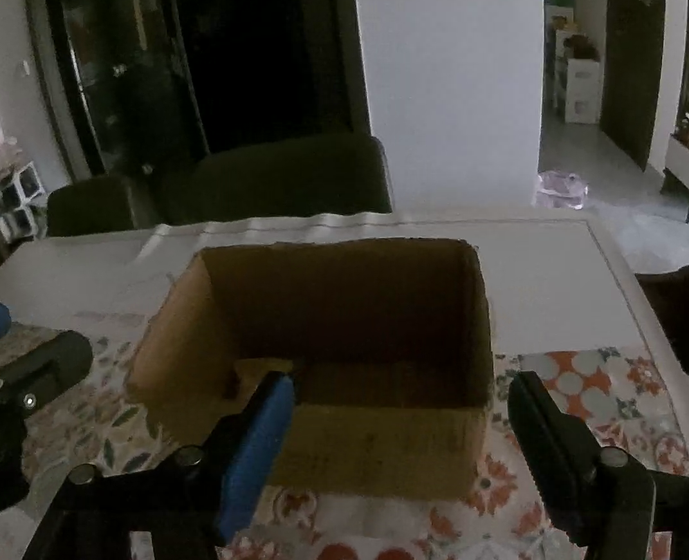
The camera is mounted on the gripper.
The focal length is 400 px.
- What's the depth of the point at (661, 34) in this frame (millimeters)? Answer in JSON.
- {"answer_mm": 1476}
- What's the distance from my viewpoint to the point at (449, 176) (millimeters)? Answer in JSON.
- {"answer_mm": 1351}
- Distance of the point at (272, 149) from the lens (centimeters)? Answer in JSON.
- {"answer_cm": 66.8}
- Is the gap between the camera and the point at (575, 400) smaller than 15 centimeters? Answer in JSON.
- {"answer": false}
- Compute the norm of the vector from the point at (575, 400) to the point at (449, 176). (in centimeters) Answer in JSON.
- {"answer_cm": 115.9}
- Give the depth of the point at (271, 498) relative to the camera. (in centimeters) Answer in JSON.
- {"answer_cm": 30.0}
